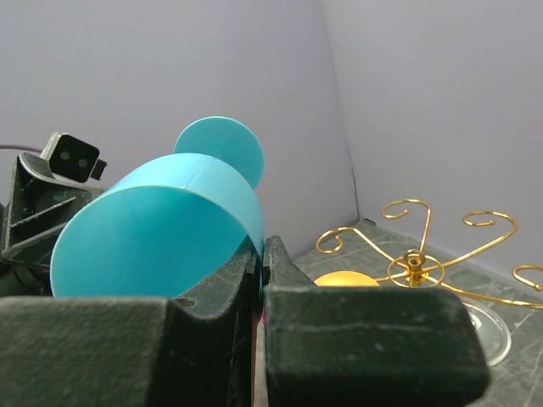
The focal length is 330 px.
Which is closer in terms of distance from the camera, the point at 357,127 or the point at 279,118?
the point at 279,118

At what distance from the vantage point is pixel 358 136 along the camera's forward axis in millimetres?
938

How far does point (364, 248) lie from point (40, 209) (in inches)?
31.98

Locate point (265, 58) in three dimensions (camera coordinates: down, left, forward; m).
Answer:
(-0.337, 0.028, 0.783)

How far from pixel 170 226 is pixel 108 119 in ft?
1.970

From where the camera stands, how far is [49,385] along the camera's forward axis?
29 millimetres

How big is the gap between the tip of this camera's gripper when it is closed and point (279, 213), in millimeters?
767

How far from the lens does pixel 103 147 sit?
65.5 cm

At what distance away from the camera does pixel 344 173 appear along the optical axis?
1009 millimetres

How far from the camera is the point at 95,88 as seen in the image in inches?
24.55

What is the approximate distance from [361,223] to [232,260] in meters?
0.984

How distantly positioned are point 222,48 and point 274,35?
13.7 cm

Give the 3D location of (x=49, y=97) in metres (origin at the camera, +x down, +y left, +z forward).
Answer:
(-0.185, 0.409, 0.591)

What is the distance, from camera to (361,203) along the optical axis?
1.060 meters

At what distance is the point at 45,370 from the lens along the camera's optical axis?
0.030 m

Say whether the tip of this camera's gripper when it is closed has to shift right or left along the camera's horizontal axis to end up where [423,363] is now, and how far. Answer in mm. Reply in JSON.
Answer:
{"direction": "right", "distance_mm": 16}

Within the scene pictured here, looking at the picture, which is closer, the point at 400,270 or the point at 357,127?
the point at 400,270

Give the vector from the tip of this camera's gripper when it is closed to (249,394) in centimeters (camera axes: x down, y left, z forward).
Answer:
(3.1, 0.4, -6.8)

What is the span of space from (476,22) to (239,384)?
2.283ft

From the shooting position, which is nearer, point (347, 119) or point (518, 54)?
point (518, 54)

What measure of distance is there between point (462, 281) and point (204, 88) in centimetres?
71.3

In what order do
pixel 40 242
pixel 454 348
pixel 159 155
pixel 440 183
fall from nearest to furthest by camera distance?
pixel 454 348 → pixel 40 242 → pixel 159 155 → pixel 440 183

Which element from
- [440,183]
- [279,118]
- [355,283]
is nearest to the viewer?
[355,283]

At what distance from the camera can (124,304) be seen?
0.033 m

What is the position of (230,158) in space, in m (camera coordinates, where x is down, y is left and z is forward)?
(-0.035, 0.038, 0.270)

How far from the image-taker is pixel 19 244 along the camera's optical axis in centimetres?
22.2

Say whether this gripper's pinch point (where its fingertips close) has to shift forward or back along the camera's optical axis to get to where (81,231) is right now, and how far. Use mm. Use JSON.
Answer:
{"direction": "back", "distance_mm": 25}
